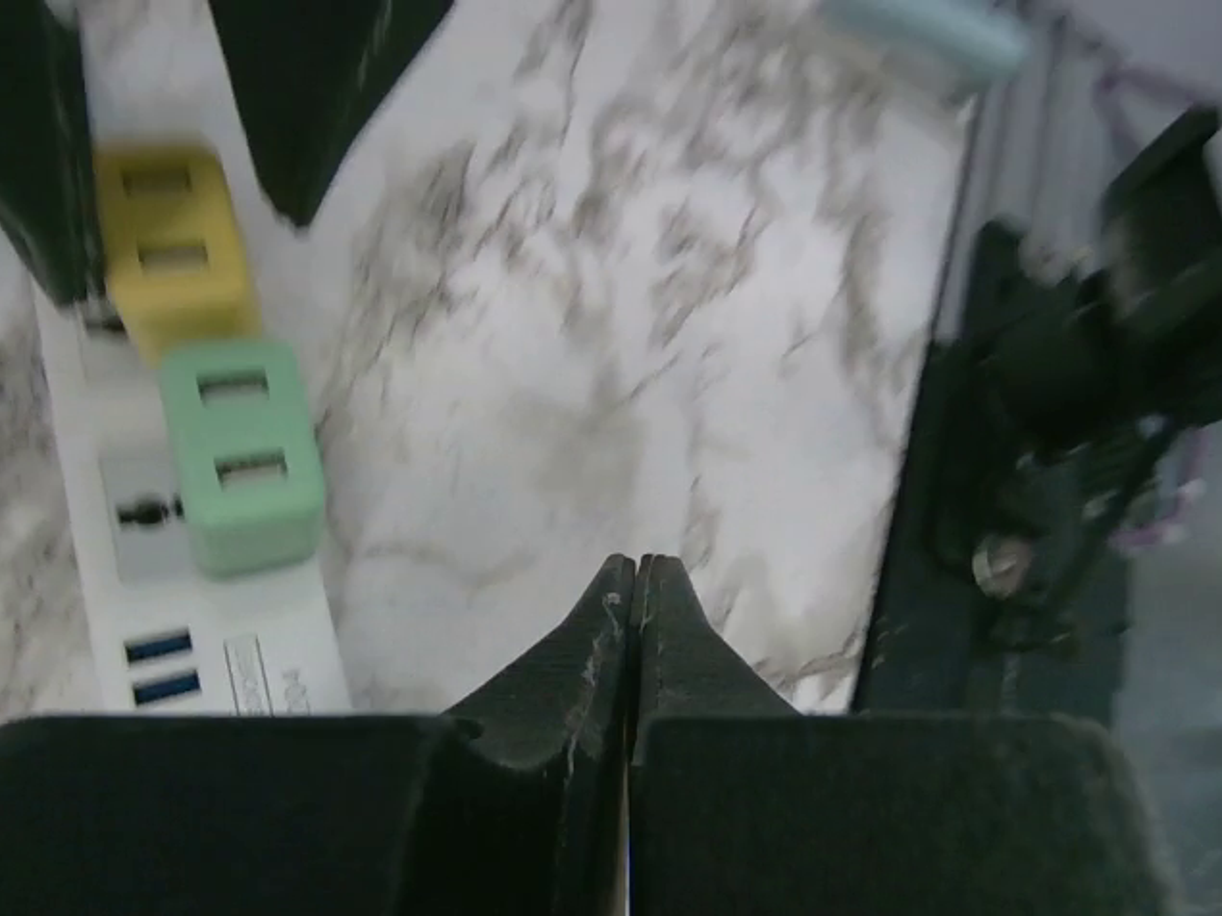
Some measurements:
**Question:** I'd like the real length of the teal charger at (226, 380), please.
A) 3.0 cm B) 1.0 cm C) 1.7 cm D) 5.1 cm
**Answer:** D)

**Question:** Depth to the white socket strip, please.
A) 19.0 cm B) 9.3 cm
**Answer:** A)

**Question:** Measure how far the white socket strip at (210, 645) and the yellow plug at (181, 293) are from each other.
A) 8.0 cm B) 12.1 cm
**Answer:** A)

**Question:** The yellow plug, length end to end?
A) 4.3 cm B) 2.9 cm C) 9.1 cm D) 6.2 cm
**Answer:** A)

**Question:** Find the depth of the yellow plug.
A) 8.6 cm B) 33.3 cm C) 65.4 cm D) 16.9 cm
**Answer:** D)

